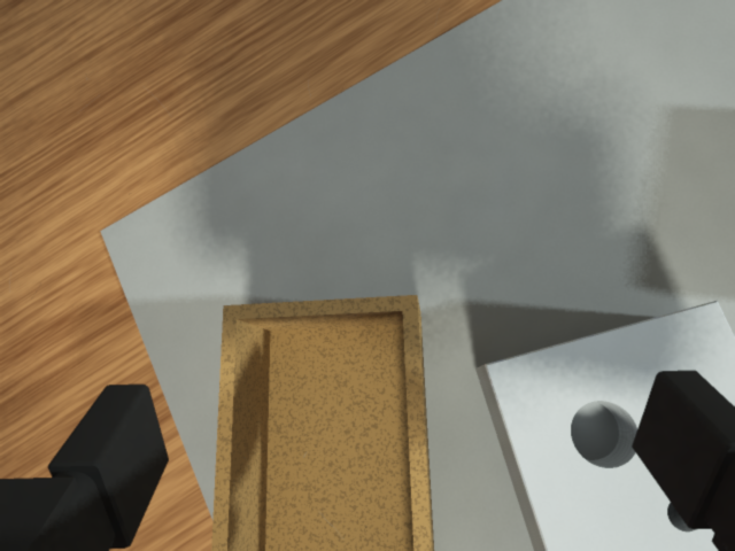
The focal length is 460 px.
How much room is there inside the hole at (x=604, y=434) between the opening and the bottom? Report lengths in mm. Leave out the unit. 15
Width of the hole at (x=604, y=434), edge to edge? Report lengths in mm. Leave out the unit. 18
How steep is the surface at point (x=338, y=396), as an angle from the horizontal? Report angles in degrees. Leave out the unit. 0
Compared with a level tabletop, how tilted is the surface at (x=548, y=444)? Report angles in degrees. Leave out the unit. 0
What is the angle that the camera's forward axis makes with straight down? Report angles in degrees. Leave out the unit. 16
